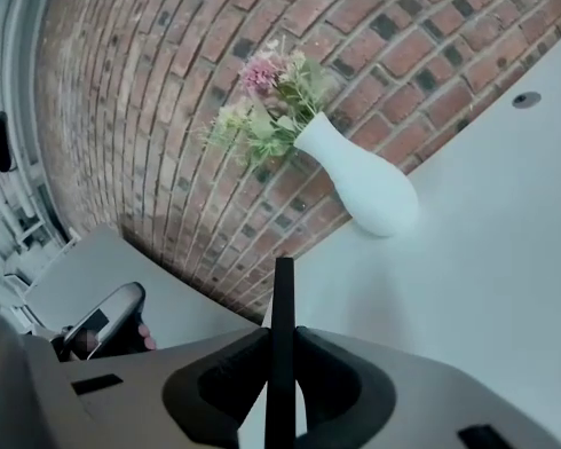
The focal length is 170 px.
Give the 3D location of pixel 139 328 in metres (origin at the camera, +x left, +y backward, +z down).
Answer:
(0.167, -0.150, 0.118)

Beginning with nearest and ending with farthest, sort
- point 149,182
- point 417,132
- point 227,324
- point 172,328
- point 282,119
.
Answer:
point 282,119
point 417,132
point 149,182
point 172,328
point 227,324

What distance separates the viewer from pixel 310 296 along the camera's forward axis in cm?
33.3

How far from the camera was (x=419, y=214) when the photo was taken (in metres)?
0.221

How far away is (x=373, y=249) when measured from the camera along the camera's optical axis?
0.267m

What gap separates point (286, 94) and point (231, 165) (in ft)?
0.813

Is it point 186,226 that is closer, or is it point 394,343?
point 394,343

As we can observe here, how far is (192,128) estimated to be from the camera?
0.367 meters

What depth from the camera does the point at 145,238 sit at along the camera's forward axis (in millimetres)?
694

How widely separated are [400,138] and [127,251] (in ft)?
3.233

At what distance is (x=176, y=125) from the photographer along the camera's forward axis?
1.209 feet

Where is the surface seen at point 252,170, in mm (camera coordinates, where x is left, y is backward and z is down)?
(65, -398, -127)

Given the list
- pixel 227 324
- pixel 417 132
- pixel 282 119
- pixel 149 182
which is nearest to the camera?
pixel 282 119

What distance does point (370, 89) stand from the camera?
0.249m

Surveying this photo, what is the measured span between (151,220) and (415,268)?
799 mm

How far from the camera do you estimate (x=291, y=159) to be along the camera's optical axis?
363 millimetres

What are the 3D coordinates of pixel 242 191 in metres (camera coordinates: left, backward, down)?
(0.097, -0.438, -0.084)

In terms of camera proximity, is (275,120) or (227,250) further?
(227,250)

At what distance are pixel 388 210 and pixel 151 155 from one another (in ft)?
1.952

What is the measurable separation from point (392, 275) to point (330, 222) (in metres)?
0.234

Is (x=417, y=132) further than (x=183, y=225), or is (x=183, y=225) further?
(x=183, y=225)

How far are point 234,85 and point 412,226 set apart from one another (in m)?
0.410

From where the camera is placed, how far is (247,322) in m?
0.744
